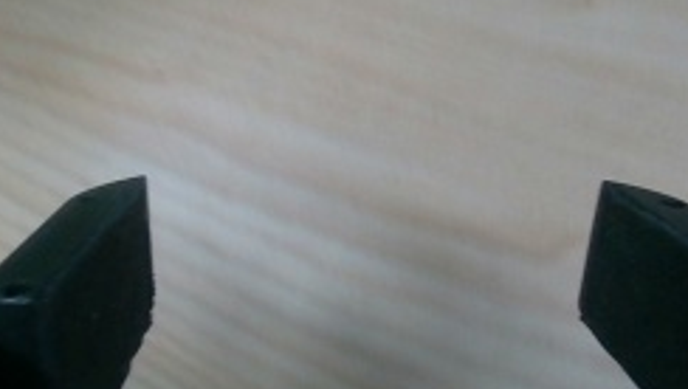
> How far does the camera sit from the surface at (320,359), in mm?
Approx. 156 mm
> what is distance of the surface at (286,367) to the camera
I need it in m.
Approx. 0.154 m
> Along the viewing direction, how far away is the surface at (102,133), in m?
Approx. 0.183 m
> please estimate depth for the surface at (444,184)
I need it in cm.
Approx. 18.2 cm
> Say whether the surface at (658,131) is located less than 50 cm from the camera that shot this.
Yes
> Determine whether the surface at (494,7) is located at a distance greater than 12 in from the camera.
No
